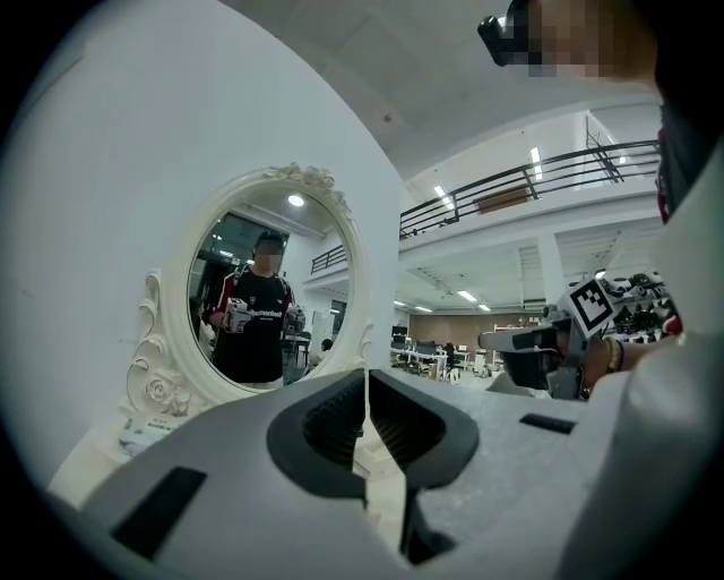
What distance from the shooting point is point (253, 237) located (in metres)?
0.400

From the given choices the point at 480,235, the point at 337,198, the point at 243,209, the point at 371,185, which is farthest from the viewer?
the point at 480,235

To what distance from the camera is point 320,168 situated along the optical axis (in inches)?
19.84

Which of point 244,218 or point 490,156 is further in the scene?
point 490,156

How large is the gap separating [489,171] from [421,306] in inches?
166.25

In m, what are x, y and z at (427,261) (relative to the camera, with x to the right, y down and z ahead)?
(1.140, -0.461, 2.952)

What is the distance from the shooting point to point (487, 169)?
123.75 inches

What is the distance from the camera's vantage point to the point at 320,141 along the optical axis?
0.513 m

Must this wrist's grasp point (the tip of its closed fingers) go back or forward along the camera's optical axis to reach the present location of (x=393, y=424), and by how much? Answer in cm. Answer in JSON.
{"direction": "back", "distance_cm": 3.3}

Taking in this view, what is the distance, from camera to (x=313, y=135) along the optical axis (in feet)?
1.625

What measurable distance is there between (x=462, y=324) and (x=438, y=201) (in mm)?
4425

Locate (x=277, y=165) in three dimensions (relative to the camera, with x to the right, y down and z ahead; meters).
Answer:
(-0.244, -0.344, 0.397)

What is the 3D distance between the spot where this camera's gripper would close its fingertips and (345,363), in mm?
415

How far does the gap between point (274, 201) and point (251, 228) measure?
0.106 m

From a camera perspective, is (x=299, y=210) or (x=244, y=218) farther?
(x=299, y=210)

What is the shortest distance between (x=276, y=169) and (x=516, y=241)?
8.728 ft

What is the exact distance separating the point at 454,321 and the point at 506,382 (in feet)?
15.082

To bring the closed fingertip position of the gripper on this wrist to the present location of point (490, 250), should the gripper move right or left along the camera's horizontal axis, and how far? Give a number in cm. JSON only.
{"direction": "right", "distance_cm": 185.5}

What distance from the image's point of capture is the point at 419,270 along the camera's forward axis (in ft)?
12.140

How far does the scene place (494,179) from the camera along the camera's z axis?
223.2cm

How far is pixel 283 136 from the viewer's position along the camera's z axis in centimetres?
41.3

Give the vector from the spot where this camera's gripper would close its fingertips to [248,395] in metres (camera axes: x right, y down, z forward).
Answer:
(-0.280, 0.205, 0.208)

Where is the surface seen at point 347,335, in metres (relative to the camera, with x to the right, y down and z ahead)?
(-0.049, 0.152, 0.516)

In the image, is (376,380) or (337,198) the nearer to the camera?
(376,380)

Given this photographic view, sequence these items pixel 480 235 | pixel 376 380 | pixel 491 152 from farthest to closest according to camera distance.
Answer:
pixel 491 152
pixel 480 235
pixel 376 380

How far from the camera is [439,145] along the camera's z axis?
301.8cm

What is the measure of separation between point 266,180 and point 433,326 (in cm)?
614.8
